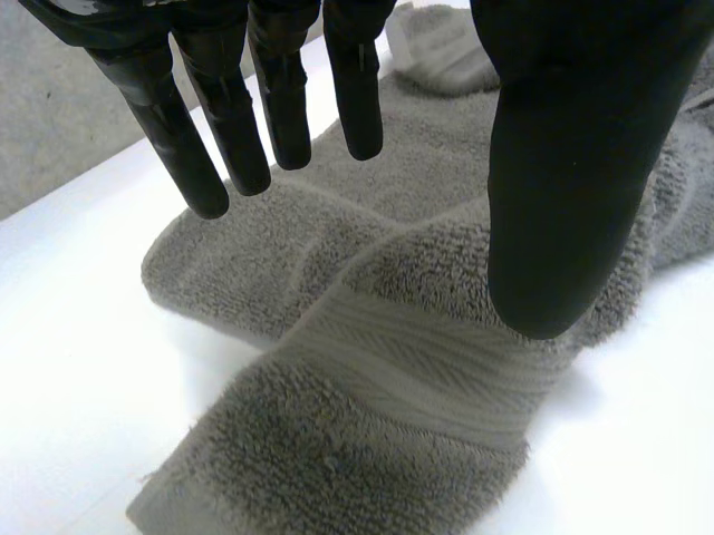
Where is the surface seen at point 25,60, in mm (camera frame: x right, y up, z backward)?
(-409, 259, -534)

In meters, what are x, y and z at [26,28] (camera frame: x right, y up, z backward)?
(-0.399, 0.293, -0.524)

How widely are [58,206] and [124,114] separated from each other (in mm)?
165

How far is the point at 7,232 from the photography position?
53.4 centimetres

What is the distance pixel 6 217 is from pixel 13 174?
5.8cm

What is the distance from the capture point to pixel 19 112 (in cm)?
54.8

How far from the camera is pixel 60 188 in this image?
0.58m

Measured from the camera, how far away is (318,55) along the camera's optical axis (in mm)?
681

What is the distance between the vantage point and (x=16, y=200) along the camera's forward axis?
1.896 feet

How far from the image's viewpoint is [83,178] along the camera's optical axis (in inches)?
23.00

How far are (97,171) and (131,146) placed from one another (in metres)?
0.06

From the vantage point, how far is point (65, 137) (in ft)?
1.92

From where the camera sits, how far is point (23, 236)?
0.51 meters

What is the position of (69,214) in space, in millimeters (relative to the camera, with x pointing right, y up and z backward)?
(-346, 68, -522)

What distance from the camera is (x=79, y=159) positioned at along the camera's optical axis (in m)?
0.60

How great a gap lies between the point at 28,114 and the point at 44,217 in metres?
0.14
